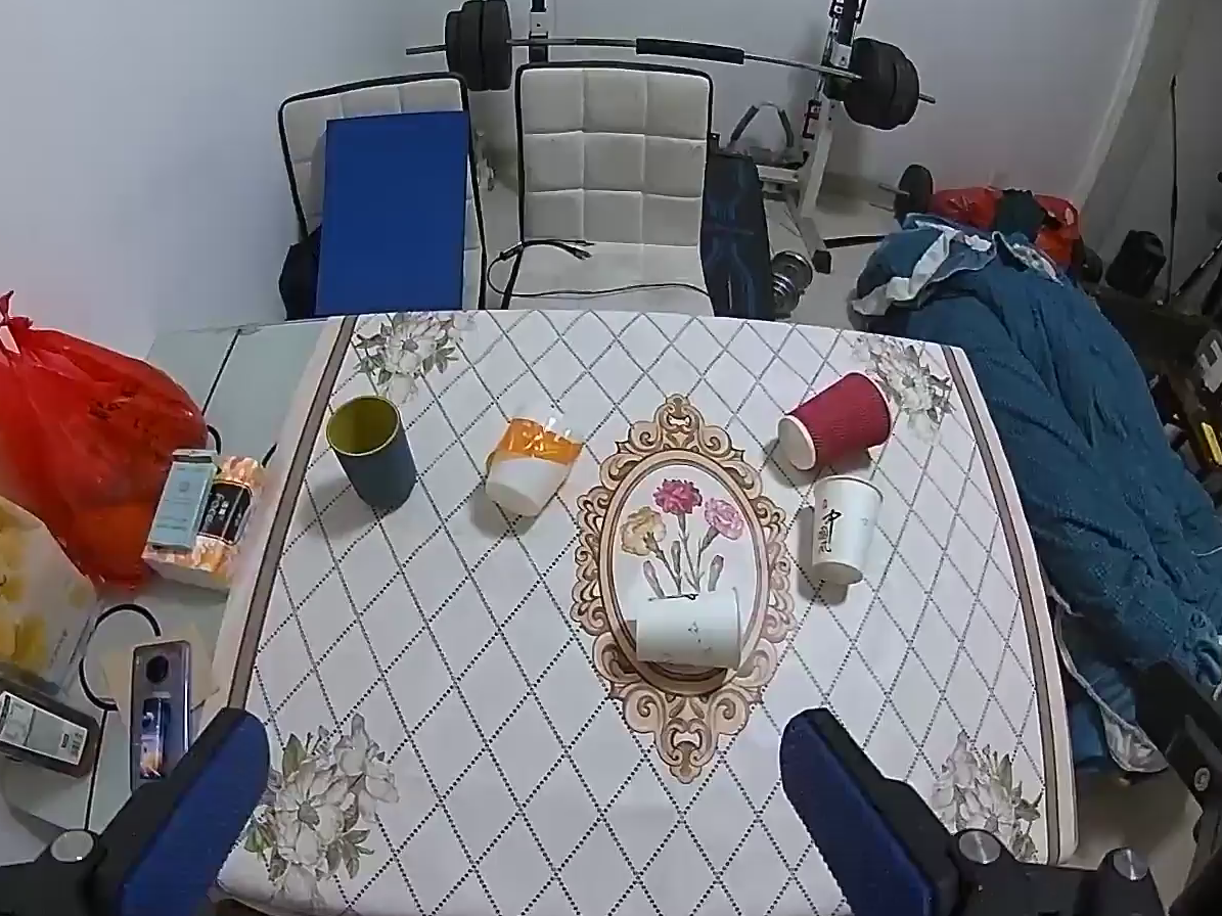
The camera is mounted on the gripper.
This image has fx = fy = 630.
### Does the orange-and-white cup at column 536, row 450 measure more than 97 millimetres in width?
no

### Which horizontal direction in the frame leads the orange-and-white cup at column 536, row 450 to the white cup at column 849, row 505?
right

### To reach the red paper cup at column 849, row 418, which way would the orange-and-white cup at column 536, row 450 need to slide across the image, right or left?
right

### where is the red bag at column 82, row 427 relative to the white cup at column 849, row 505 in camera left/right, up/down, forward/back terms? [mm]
left: 781 millimetres / up: 84 millimetres / back: 15 millimetres

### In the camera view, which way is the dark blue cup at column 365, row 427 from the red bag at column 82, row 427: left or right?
right

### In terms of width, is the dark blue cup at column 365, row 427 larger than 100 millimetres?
no

